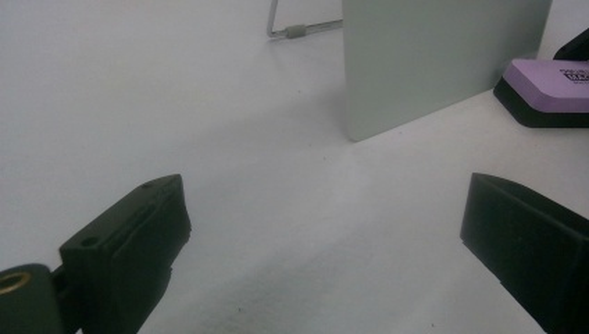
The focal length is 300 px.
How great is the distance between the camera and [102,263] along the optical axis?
0.05 m

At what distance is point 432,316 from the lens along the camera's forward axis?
5.12 inches

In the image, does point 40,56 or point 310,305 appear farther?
point 40,56

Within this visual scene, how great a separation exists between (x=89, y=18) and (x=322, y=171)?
26.8 cm

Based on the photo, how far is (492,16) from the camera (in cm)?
21.7

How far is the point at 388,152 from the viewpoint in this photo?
19.5 centimetres

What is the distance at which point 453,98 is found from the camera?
233mm

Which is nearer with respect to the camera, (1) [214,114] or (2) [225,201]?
(2) [225,201]

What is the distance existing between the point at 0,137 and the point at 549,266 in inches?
10.10

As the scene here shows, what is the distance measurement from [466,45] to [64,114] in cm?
27.8

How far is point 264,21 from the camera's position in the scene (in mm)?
301

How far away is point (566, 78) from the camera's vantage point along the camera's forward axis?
0.717 ft

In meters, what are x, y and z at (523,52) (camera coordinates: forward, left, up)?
(0.258, -0.197, 0.099)

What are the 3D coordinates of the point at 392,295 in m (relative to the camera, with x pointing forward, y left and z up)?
(0.135, -0.044, -0.058)

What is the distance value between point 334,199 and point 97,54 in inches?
8.72

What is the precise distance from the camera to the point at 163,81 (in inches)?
8.79

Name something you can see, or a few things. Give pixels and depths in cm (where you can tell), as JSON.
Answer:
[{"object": "eraser", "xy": [546, 88], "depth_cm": 20.9}, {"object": "wire stand leg", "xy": [299, 29]}]

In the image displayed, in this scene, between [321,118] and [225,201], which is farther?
[321,118]
